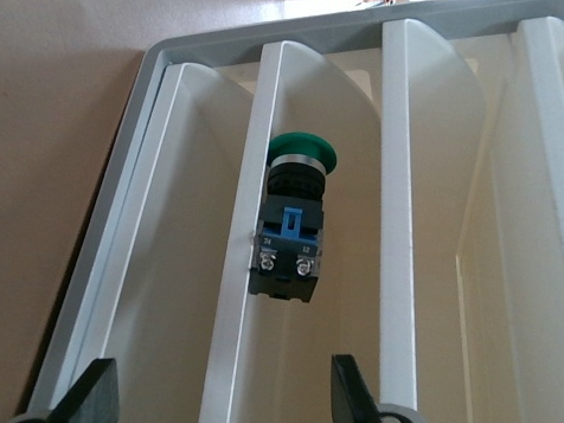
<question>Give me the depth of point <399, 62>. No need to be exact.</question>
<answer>235 mm</answer>
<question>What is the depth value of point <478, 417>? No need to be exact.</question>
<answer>408 mm</answer>
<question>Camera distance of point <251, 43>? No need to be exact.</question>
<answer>269 mm</answer>
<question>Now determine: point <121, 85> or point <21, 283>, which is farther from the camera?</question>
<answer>Point <121, 85></answer>
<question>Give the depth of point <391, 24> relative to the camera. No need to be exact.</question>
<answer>248 mm</answer>
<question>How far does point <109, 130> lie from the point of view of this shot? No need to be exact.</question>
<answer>247 mm</answer>
